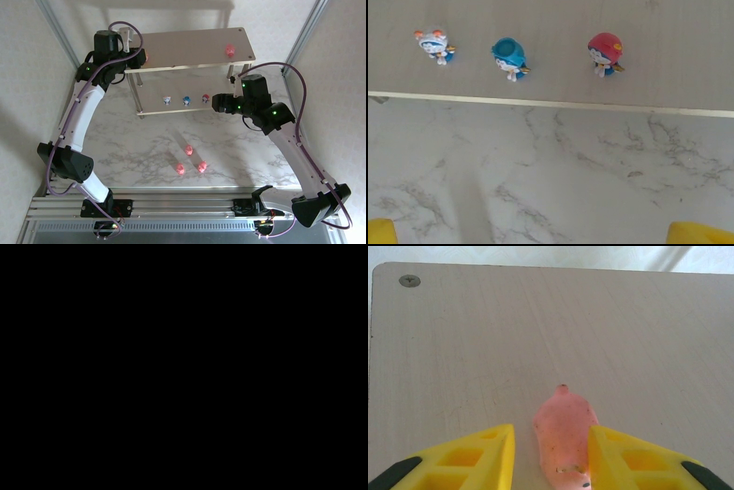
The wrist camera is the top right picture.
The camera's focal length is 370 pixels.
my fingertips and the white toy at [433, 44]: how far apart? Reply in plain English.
The white toy at [433, 44] sits 32.1 cm from the gripper's fingertips.
